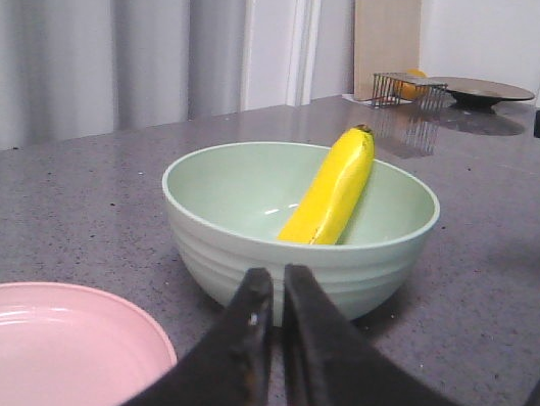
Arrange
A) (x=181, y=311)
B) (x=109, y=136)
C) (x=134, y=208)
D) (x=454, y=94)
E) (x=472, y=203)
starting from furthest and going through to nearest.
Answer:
(x=454, y=94)
(x=109, y=136)
(x=472, y=203)
(x=134, y=208)
(x=181, y=311)

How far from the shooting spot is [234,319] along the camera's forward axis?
88 mm

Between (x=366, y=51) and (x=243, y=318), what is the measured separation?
3.439 ft

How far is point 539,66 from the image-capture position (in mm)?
1108

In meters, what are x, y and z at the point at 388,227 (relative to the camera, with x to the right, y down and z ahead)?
(0.096, 0.020, 0.409)

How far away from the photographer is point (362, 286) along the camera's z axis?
310mm

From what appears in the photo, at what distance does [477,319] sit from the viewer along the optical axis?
40.4 centimetres

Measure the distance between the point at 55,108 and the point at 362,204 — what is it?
475mm

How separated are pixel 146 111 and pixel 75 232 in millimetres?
370

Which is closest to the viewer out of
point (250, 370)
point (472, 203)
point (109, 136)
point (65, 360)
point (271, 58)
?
point (250, 370)

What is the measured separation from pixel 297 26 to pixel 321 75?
5.58 inches

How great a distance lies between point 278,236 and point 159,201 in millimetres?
190

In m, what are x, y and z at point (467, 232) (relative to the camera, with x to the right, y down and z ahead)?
(0.218, 0.033, 0.558)

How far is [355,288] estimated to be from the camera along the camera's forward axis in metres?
0.31

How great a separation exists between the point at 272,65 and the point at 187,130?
0.757ft

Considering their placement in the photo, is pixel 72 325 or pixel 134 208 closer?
pixel 72 325

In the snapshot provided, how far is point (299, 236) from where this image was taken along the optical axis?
391mm

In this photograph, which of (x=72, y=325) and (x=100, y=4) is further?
(x=100, y=4)

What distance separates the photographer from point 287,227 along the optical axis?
40.7 cm

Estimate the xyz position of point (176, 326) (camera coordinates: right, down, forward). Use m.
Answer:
(-0.066, 0.086, 0.358)

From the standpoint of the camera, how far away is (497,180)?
28.67 inches

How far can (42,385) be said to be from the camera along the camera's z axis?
0.29 m
